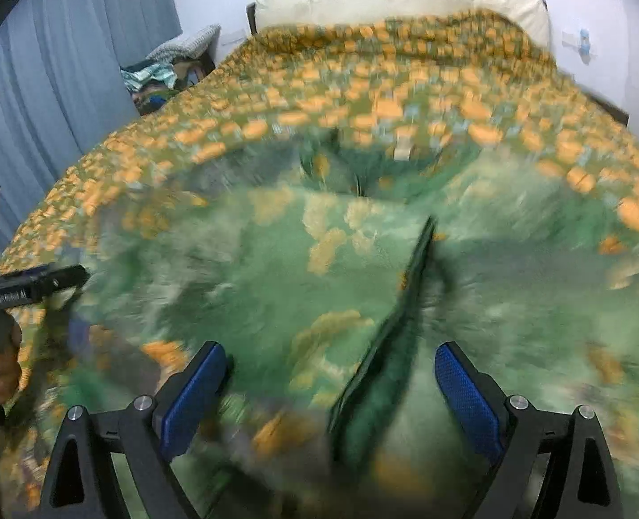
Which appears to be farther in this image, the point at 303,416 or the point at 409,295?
the point at 409,295

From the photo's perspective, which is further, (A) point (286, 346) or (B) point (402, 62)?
(B) point (402, 62)

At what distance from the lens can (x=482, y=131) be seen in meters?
0.285

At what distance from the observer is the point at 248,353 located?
128mm

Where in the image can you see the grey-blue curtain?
(58, 74)

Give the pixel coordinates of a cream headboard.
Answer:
(392,2)

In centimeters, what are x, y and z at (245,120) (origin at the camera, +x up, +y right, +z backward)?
(25.0, -13.4, -44.2)

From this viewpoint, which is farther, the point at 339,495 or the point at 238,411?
the point at 238,411

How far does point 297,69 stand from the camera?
0.733 meters

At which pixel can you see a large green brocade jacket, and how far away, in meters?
(325,274), 0.152 meters

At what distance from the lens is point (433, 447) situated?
0.088 meters

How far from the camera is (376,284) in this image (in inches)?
5.51

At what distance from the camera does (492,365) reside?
0.105 m

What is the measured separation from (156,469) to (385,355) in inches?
3.93

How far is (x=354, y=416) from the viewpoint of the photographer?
0.329 ft

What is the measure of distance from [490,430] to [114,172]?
0.685 m

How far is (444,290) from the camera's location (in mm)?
138

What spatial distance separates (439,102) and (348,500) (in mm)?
497

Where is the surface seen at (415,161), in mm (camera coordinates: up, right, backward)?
(89, 86, -230)

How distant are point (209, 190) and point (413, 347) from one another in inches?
8.26
